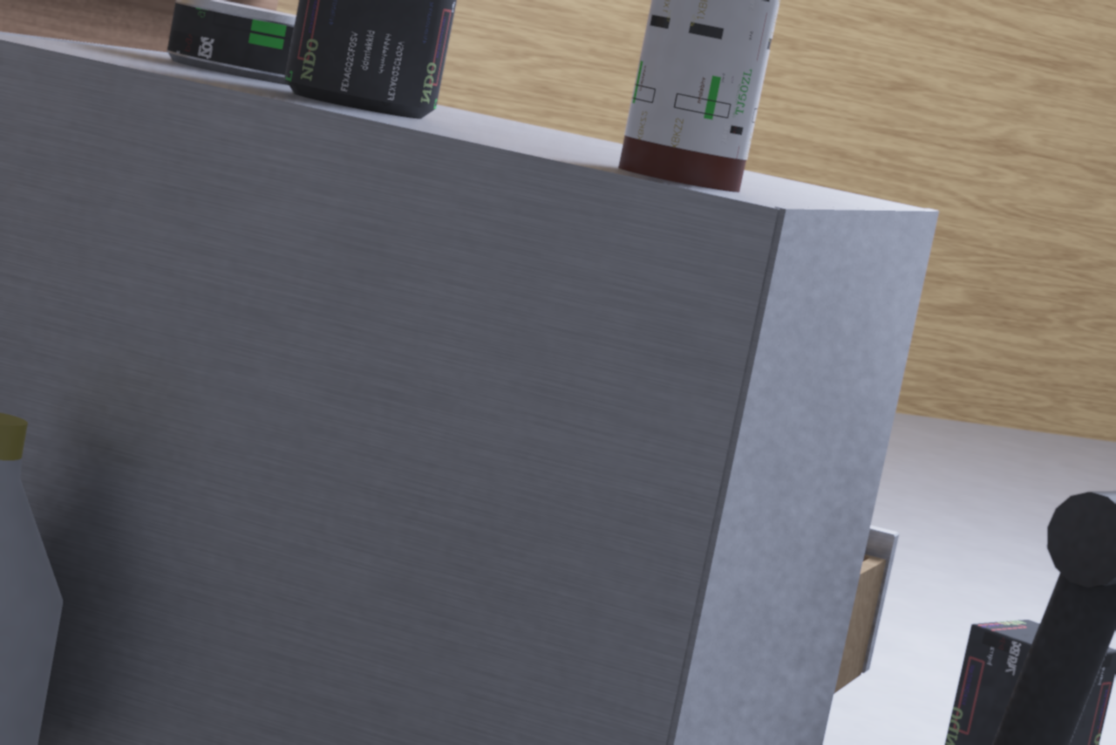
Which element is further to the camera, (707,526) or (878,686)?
(878,686)

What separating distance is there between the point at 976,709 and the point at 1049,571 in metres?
1.529

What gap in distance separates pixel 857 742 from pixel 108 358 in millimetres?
1122

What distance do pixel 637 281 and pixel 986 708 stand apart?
27.55 inches

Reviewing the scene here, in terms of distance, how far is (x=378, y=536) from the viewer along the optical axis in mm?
1177

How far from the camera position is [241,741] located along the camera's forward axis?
1.206m

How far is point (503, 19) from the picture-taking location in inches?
160.32

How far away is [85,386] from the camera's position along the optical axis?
4.013 feet

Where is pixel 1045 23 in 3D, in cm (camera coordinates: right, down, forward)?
(83.5, -59.6, 451.5)

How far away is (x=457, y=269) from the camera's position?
1158 millimetres

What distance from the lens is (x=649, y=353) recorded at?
113.0 cm

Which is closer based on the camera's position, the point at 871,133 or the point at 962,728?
the point at 962,728

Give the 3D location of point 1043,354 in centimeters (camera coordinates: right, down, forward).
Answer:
(85.6, -3.2, 465.5)

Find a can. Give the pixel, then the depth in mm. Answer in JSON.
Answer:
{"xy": [231, 38], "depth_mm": 1342}

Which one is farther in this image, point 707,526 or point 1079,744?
point 1079,744

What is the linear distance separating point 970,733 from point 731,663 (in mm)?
576

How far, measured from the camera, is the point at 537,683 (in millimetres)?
1155

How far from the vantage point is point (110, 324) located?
121.7 cm
